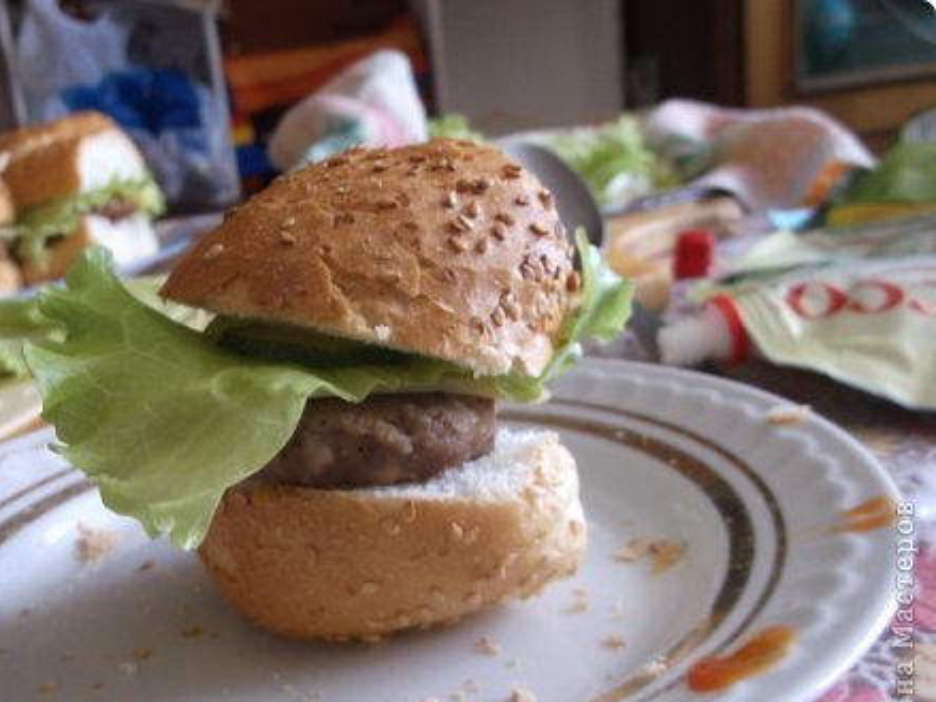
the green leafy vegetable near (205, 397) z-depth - 14 in.
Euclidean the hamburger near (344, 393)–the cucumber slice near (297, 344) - 1 in.
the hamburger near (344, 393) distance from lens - 14 in.
